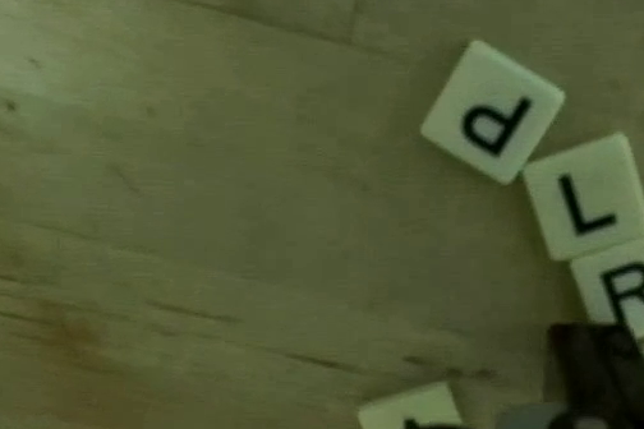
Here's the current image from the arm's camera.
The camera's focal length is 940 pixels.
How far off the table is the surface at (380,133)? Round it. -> approximately 0cm
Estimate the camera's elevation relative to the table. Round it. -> approximately 17cm
